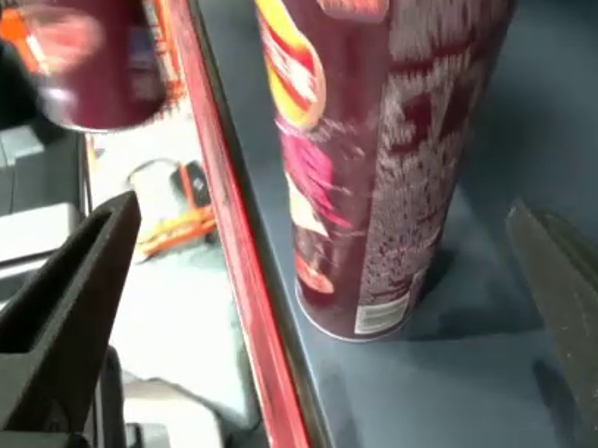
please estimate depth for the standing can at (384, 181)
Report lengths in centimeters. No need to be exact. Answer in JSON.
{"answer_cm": 14}
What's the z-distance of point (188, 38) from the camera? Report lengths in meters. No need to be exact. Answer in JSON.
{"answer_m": 0.42}
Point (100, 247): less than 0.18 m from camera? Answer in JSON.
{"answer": true}
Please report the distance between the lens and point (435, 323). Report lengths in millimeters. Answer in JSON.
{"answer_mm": 257}
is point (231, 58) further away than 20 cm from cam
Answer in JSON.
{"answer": true}
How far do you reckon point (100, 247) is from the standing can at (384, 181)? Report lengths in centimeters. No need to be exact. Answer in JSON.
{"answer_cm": 8}
